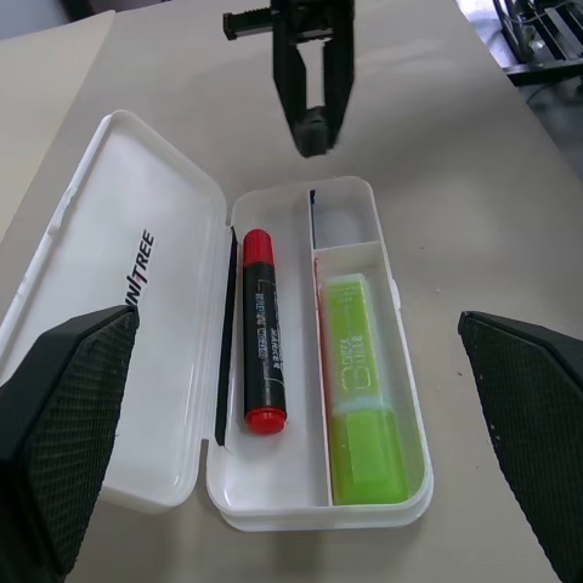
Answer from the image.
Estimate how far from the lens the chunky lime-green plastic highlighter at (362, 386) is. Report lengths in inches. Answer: I'd estimate 8.4 in.
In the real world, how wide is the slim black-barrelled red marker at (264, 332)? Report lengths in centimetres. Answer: Somewhere near 1.8 cm.
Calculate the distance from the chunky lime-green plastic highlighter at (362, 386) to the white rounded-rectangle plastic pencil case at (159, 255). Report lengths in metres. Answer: I get 0.122 m.
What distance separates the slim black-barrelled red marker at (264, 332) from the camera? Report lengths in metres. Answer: Roughly 0.241 m.
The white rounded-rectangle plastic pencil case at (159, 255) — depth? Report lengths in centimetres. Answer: Looks like 25.0 cm.
